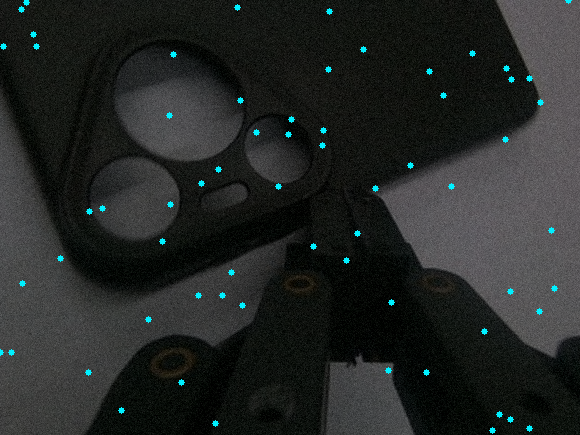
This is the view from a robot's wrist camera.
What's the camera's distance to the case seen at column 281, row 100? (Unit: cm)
about 10.6 centimetres
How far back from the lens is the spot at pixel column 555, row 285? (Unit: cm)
about 14.5 centimetres
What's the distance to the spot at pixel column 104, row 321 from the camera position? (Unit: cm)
about 8.9 centimetres
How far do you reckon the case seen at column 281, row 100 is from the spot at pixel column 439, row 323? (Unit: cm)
about 7.0 centimetres
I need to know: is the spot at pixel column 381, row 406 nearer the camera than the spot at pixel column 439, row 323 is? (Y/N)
N
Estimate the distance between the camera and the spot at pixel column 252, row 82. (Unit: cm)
about 10.4 centimetres
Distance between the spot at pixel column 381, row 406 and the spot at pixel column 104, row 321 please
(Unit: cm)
about 7.7 centimetres
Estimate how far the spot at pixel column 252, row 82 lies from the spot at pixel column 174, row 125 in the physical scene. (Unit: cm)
about 2.3 centimetres
